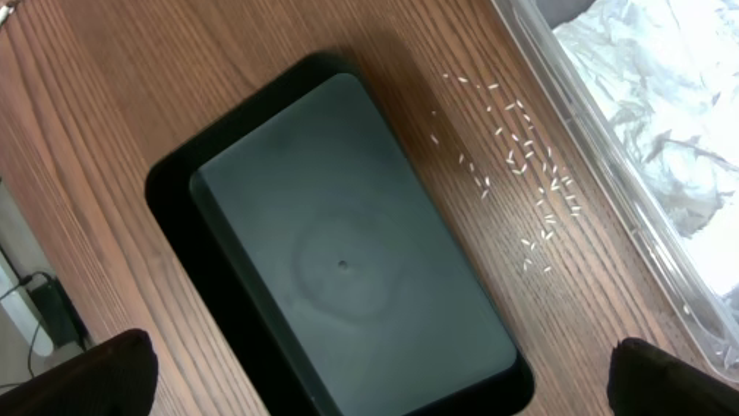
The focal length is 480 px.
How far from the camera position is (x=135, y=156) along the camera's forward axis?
16.02 inches

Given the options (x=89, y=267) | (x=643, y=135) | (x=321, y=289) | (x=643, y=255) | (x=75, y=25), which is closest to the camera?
(x=643, y=135)

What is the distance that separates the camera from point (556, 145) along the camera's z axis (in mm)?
318

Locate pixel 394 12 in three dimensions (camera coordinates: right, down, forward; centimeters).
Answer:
(1.8, -13.9, 33.3)

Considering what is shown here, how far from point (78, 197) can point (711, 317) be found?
1.658 feet

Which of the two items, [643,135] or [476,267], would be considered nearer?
[643,135]

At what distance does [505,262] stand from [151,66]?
12.65 inches

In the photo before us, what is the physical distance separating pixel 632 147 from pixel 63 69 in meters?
0.45

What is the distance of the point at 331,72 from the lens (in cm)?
34.6

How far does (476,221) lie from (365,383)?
0.510 ft

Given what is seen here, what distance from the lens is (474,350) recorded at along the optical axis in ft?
1.15

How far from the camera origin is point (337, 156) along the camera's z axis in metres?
0.36

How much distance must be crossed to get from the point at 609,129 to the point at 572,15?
10.7 centimetres

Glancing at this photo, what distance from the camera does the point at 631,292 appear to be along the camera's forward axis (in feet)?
1.05

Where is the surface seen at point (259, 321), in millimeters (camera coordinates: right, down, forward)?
(-88, 91, 391)

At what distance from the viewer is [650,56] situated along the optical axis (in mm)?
253

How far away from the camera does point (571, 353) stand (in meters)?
0.34

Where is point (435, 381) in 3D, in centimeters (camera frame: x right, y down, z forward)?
(5.0, 13.1, 36.3)

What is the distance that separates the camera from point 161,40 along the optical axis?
15.14 inches

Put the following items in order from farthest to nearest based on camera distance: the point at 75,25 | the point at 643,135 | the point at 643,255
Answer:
1. the point at 75,25
2. the point at 643,255
3. the point at 643,135

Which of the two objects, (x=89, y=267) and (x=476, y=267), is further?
(x=89, y=267)

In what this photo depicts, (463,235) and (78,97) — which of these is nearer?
(463,235)

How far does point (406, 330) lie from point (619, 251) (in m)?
0.16
